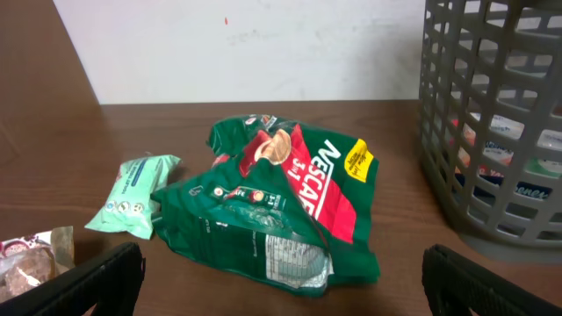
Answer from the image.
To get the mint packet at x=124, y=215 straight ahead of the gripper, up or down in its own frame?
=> You'd move down.
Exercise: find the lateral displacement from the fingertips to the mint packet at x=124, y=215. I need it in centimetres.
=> Approximately 18.2 centimetres left.
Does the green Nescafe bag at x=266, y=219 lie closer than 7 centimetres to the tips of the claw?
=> No
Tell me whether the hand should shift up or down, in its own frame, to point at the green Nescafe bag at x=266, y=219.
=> Move the gripper down.
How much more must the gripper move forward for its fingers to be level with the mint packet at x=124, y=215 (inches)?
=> Approx. 7.6 inches.
